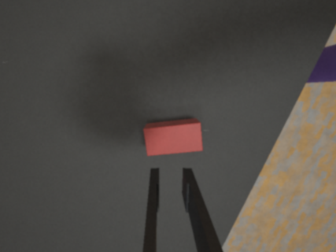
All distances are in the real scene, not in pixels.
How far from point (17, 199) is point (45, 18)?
0.323 m

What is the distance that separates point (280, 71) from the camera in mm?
257

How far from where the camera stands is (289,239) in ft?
3.654

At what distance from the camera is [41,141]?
27.4 centimetres

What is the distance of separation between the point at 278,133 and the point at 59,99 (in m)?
0.352

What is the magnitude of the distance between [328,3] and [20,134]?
50.2 centimetres

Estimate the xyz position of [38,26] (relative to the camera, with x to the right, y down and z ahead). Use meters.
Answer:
(-0.197, -0.151, 0.236)

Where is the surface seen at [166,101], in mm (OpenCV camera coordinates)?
(-5, -39, 263)

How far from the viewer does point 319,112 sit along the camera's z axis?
948mm

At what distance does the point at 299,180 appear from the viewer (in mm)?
1030

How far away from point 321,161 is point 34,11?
1342 millimetres

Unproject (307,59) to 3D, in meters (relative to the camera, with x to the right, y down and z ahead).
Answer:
(0.194, -0.095, 0.254)

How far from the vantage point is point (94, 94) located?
0.258 metres

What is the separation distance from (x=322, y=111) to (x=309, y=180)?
0.390 metres

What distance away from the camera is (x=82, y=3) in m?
0.231

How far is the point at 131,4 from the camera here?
0.765 ft

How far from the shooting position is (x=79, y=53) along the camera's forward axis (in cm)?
24.5
